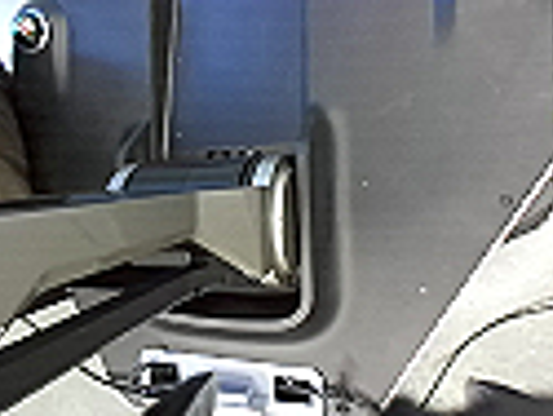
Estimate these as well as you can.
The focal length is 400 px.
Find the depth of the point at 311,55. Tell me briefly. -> The depth is 0.400m.
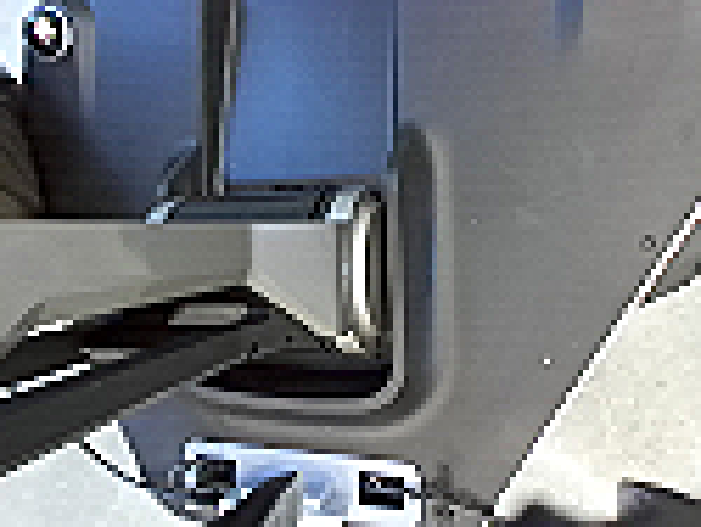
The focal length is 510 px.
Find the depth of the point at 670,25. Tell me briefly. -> The depth is 0.334m.
